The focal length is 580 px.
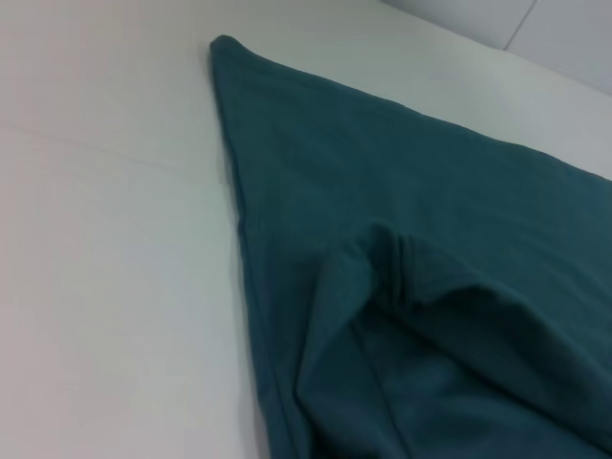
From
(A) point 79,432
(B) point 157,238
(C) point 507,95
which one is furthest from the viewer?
(C) point 507,95

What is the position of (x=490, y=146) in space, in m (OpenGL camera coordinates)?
(0.179, 0.082, -0.552)

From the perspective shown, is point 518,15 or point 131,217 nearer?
point 131,217

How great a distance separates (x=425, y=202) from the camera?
0.41m

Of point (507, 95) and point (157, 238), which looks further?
point (507, 95)

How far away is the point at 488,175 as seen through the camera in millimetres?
498

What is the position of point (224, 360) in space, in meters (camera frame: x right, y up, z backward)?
(-0.030, -0.051, -0.234)

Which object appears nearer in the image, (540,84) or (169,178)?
(169,178)

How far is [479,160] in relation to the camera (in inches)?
20.32

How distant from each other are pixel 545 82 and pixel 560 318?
1.985ft

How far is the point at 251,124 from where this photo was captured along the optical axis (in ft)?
1.29

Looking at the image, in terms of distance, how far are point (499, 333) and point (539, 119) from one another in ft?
1.62

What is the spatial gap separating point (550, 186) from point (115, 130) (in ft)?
1.29

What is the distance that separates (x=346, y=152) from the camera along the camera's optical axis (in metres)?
0.42

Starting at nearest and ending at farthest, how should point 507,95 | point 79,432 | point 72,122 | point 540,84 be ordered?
point 79,432 → point 72,122 → point 507,95 → point 540,84

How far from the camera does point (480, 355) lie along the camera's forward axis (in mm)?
289

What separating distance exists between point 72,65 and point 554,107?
631mm

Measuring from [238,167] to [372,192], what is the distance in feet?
0.32

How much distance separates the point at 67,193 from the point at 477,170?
343 mm

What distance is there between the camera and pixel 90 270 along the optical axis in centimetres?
24.1

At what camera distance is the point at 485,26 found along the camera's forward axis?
89.0 centimetres

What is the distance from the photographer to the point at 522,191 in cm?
50.2

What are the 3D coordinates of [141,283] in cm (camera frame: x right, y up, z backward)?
(-6.7, -2.1, -24.7)
